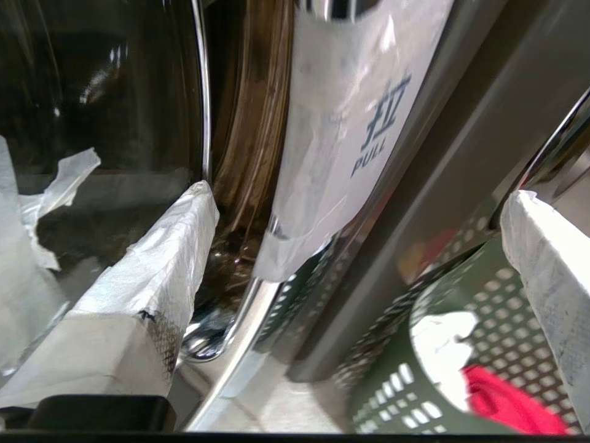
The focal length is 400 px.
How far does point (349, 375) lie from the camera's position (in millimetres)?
536

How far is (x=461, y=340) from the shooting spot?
61.1 cm

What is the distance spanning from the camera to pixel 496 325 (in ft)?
1.85

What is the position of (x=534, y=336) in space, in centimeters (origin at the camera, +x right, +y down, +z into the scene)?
(32.7, 15.7, 53.0)

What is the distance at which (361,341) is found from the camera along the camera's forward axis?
462 mm

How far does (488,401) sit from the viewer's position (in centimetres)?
56.0

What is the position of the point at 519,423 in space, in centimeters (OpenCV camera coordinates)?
(30.7, 27.7, 53.0)

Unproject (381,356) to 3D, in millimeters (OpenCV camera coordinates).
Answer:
(93, 146, 432)

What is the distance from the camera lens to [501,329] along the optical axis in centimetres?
56.2

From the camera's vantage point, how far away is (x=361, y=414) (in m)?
0.48

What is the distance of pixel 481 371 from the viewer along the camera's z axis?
59.4 centimetres

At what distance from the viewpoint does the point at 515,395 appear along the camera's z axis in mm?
564
